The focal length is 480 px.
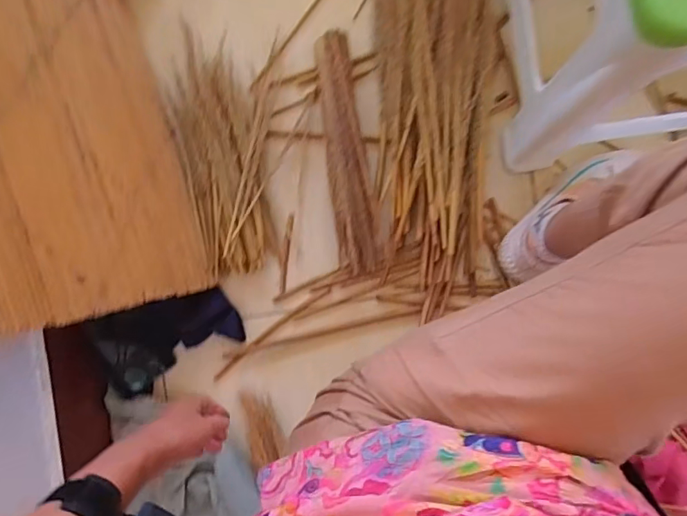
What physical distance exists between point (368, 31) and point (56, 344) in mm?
628

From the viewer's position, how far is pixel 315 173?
0.726 m

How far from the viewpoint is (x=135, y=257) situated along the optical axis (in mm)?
585

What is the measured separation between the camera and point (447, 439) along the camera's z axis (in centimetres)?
30.1

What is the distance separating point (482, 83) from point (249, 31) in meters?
0.425

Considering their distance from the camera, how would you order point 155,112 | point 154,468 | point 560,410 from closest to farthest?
1. point 560,410
2. point 154,468
3. point 155,112

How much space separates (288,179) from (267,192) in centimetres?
3.8

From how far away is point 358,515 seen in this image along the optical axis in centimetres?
28.0

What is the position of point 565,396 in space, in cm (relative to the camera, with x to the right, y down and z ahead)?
(14.0, 8.7, 30.2)

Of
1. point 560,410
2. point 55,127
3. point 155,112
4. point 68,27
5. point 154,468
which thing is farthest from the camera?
point 155,112

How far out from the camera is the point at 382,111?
2.304 ft

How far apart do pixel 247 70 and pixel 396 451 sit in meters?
0.622

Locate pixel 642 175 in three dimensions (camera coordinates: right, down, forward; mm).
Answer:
(233, -64, 371)

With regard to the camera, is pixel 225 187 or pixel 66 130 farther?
pixel 225 187

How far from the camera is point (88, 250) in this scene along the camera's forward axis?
0.522m

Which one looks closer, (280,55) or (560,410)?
(560,410)

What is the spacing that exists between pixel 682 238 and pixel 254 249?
533 mm

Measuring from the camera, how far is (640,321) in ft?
0.954

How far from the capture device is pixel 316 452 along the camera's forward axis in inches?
13.64

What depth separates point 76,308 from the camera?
19.11 inches

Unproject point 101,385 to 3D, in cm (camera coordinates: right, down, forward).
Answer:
(-36.3, 19.0, 71.2)

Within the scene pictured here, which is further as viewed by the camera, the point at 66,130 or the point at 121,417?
the point at 121,417

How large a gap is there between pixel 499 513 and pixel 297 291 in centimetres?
50.3
